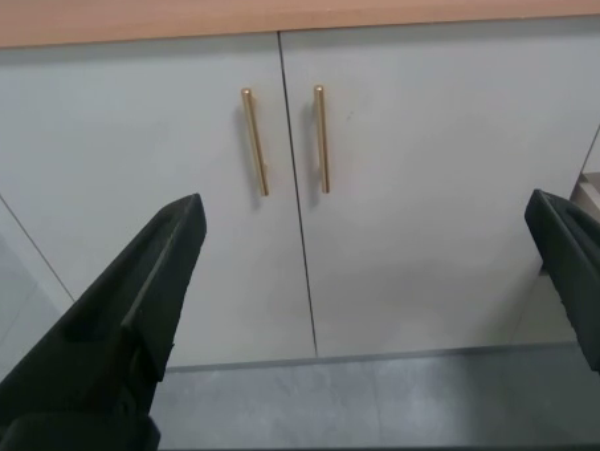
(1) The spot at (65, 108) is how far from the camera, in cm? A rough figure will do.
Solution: Approximately 49 cm
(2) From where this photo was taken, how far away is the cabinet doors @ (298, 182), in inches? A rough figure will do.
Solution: Approximately 22 in
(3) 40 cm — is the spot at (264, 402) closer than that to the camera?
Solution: No
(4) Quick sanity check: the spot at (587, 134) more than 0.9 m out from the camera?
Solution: No
